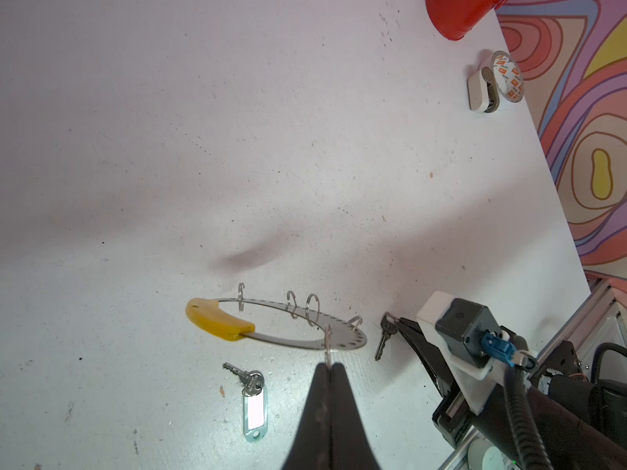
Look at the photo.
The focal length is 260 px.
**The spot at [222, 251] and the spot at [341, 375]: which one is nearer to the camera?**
spot at [341, 375]

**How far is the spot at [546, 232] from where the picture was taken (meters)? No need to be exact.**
0.46

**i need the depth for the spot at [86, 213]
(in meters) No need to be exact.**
0.23

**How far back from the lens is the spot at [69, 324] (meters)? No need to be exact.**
0.21

